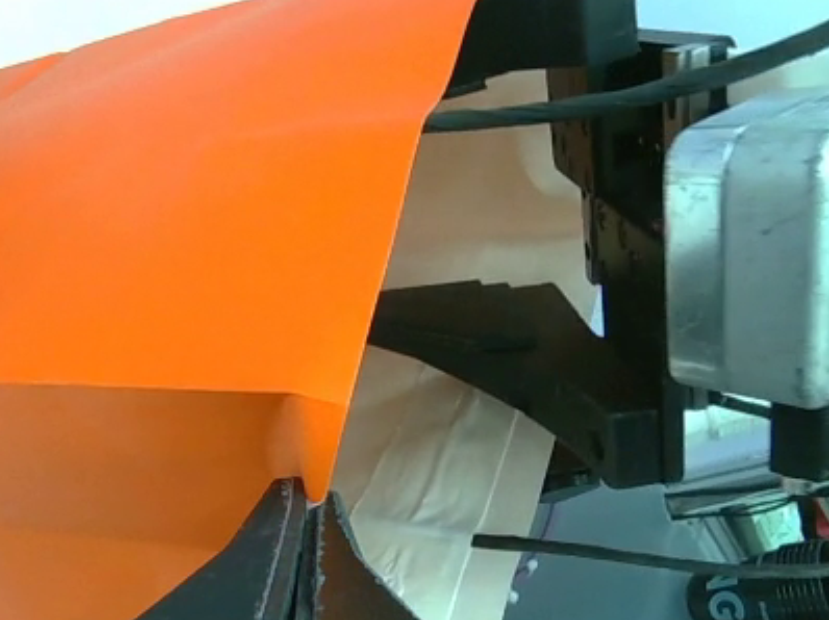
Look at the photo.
Question: How much lateral travel brings the tool tip in line with the orange bag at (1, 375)?
Answer: left by 6.8 centimeters

Question: How far does the TCP still need to travel forward to reach the level of the orange bag?
Answer: ~3.7 centimeters

